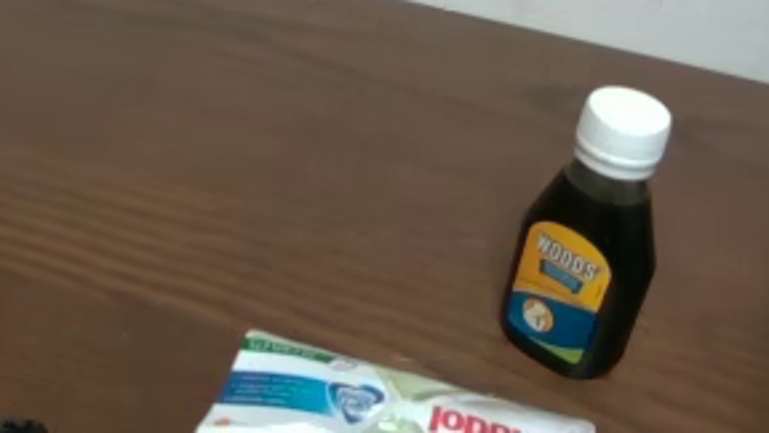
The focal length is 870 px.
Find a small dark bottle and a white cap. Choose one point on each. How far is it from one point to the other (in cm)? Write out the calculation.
Small dark bottle: pixel (583, 268), depth ≈ 31.4 cm
White cap: pixel (618, 137), depth ≈ 29.0 cm
Gap in the image plane ≈ 4.8 cm
Depth gap = 31.4 − 29.0 = 2.4 cm
Straight-line distance = √(gap in the image plane² + depth gap²) = √(4.8² + 2.4²) = 5.4 cm
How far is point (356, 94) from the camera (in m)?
0.506
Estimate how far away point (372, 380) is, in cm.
28.0
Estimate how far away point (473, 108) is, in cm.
51.5
